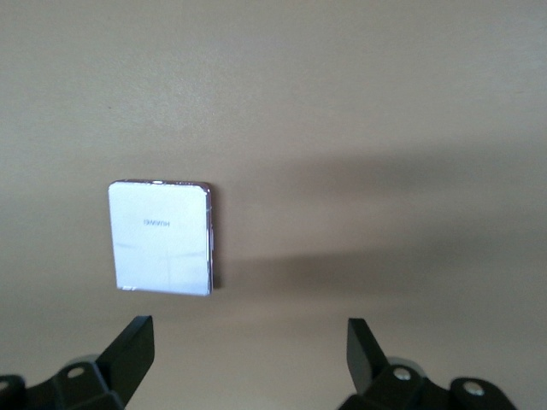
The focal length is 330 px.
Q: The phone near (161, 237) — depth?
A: Approximately 9.5 in
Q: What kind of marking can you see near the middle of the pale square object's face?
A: Small dark lettering
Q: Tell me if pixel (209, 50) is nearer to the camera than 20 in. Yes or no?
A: Yes
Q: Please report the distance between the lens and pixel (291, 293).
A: Approximately 10.3 in
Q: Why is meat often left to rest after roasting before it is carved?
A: Resting lets the juices settle back through the meat so that fewer run out when it is cut.
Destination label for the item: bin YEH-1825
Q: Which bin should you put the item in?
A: The item should go in bin YEH-1825.
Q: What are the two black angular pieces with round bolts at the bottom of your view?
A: They are the two fingers of your gripper.
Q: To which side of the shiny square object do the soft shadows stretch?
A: To the right
